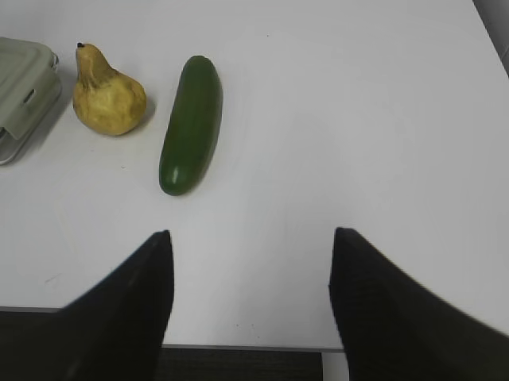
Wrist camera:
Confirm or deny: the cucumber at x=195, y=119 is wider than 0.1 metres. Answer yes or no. No.
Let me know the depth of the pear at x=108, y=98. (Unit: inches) 15.0
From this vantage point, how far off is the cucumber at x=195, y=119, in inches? 15.3
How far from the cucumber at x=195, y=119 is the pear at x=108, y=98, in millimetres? 85
